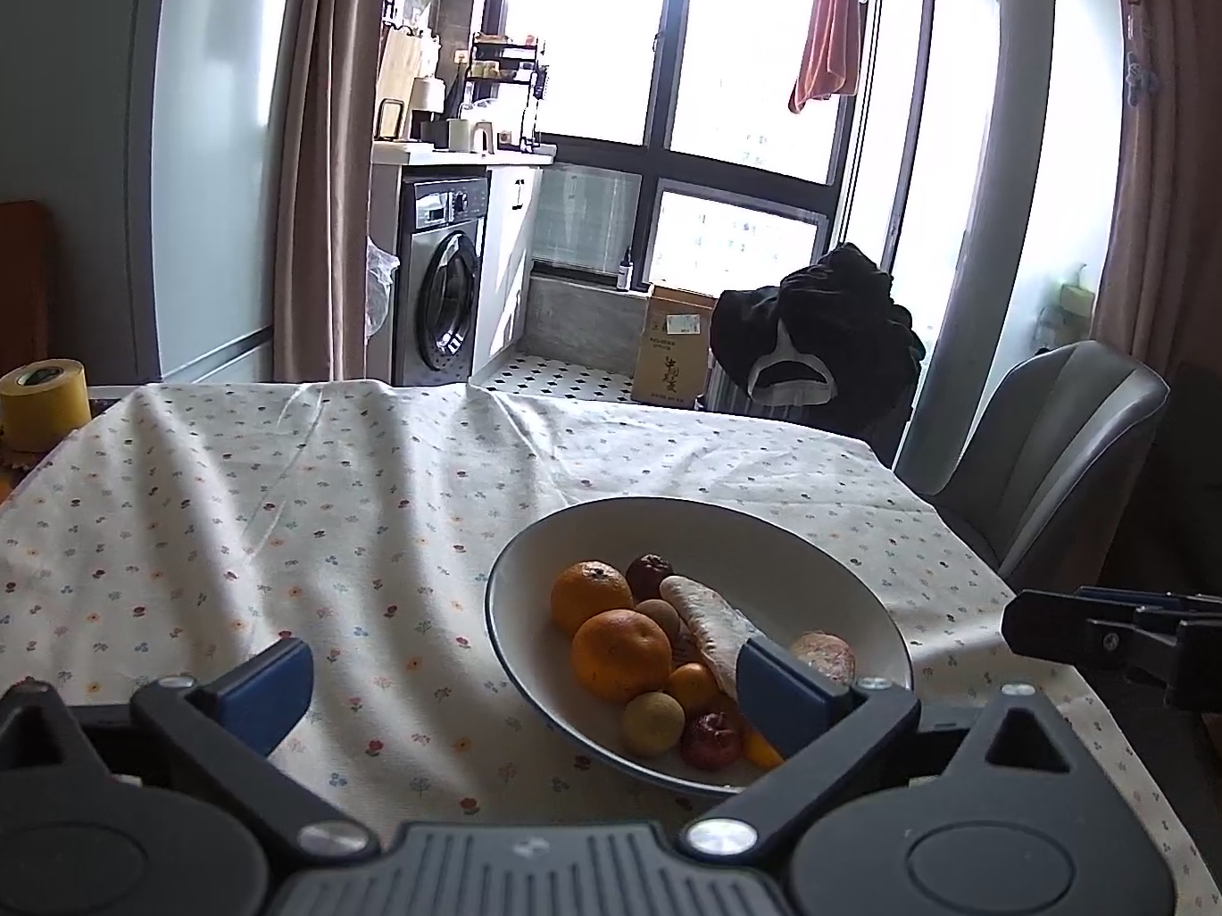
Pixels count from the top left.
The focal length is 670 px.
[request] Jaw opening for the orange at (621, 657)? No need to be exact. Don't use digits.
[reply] Four centimetres
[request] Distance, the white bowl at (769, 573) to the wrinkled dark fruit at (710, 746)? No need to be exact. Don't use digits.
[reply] Fourteen centimetres
